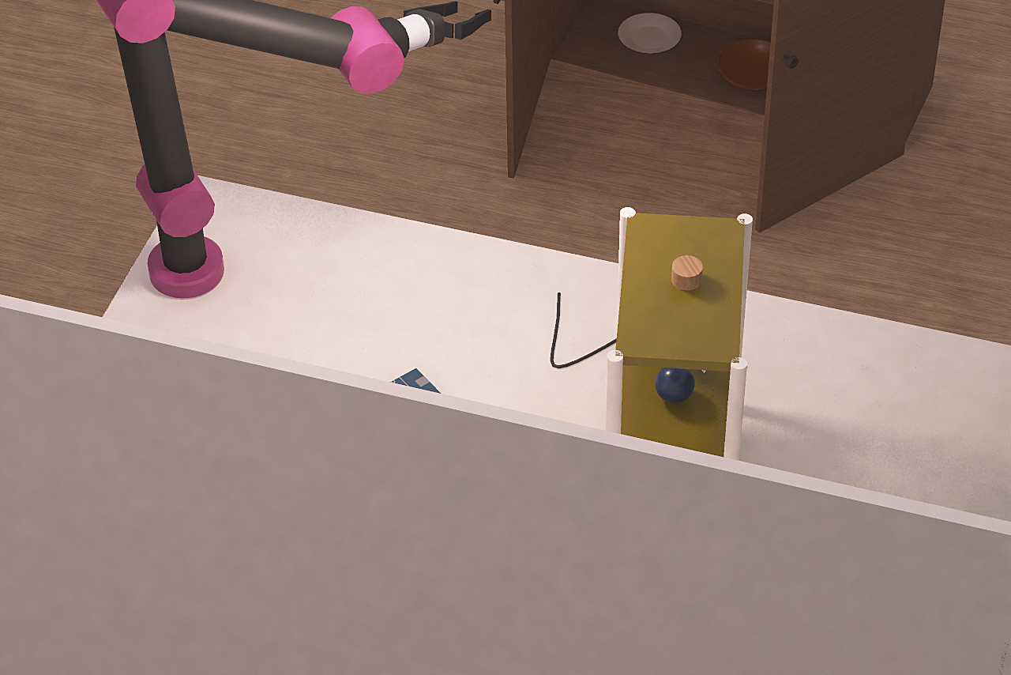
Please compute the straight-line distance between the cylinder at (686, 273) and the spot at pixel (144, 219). about 220 cm
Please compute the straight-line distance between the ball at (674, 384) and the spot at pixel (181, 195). about 87 cm
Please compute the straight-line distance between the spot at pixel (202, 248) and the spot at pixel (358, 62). about 46 cm
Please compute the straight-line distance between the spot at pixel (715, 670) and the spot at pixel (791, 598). about 21 cm
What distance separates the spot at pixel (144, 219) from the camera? about 529 cm
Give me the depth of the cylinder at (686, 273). about 336 cm
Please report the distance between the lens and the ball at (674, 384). about 345 cm
